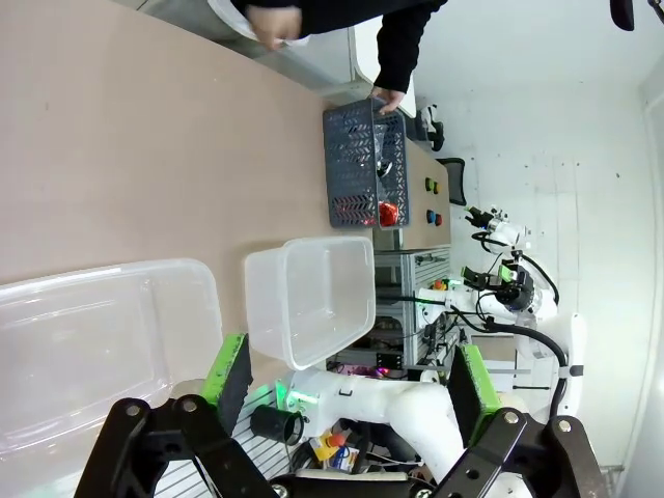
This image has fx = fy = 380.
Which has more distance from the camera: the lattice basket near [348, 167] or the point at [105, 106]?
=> the lattice basket near [348, 167]
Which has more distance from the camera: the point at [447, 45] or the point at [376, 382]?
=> the point at [447, 45]
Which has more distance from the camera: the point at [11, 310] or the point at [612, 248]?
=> the point at [612, 248]
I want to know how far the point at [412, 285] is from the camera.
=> 196 centimetres
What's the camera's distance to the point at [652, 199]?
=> 223 centimetres
